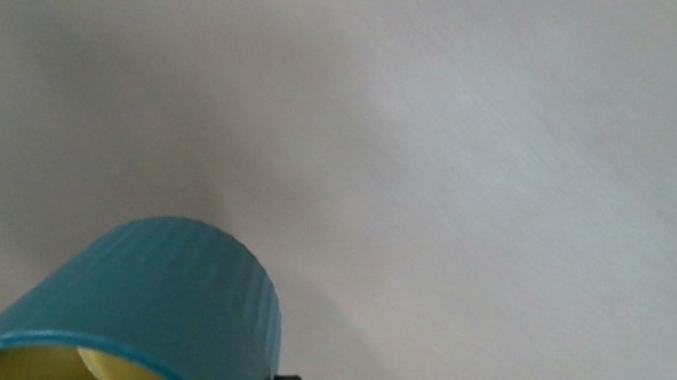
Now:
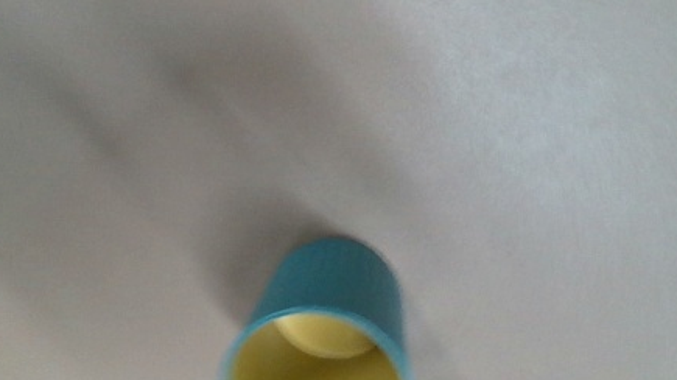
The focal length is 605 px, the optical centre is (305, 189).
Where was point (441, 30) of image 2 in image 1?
[600, 319]
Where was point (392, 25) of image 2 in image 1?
[547, 315]
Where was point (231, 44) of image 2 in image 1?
[361, 334]
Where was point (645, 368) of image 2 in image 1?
out of view
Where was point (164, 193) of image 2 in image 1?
out of view
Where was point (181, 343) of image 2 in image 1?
out of view
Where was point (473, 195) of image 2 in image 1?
out of view
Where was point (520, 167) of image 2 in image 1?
out of view
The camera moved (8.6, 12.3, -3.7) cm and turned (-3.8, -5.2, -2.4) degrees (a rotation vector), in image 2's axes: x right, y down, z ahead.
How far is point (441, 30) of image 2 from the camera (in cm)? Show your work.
In image 1: (600, 319)
Lens distortion: small
Corrected for the turn = (600, 319) rotated by (3.8, 5.2, 2.4) degrees = (662, 297)
Disparity in y = 297 - 30 = 267 px
Pixels from centre = 297 - 189 = 108 px
Depth = (focal length · move down - pixels from centre · move ahead) / disparity = (605 · 12.3 - 108 · (-3.7)) / 267 = (7441.5 - (-399.6)) / 267 = 7841.1 / 267 = 29.4 cm
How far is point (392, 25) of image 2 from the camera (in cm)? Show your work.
In image 1: (547, 315)
Lens distortion: small
Corrected for the turn = (547, 315) rotated by (3.8, 5.2, 2.4) degrees = (605, 289)
Disparity in y = 289 - 25 = 264 px
Pixels from centre = 289 - 189 = 100 px
Depth = (focal length · move down - pixels from centre · move ahead) / disparity = (605 · 12.3 - 100 · (-3.7)) / 264 = (7441.5 - (-370)) / 264 = 7811.5 / 264 = 29.6 cm
